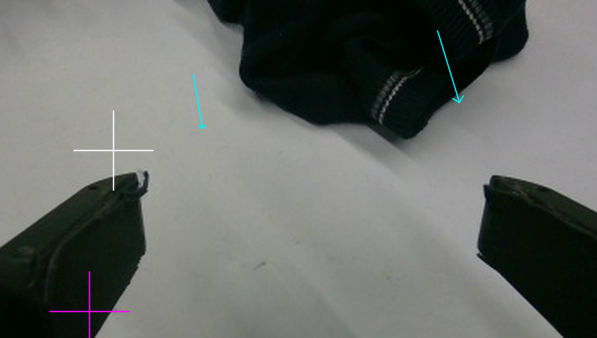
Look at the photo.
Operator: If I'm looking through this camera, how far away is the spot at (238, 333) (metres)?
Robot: 0.131 metres, roughly.
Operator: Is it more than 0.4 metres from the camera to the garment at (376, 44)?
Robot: nope
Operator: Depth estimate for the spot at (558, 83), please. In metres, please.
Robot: Roughly 0.231 metres from the viewpoint.
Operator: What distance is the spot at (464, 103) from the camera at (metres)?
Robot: Looks like 0.214 metres.
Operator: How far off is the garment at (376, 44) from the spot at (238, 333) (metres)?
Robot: Roughly 0.149 metres.
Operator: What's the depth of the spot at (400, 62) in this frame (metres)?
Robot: Estimated at 0.185 metres.
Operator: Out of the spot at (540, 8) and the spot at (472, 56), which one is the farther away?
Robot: The spot at (540, 8), it's more distant.
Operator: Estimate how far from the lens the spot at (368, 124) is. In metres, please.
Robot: Depth: 0.197 metres.
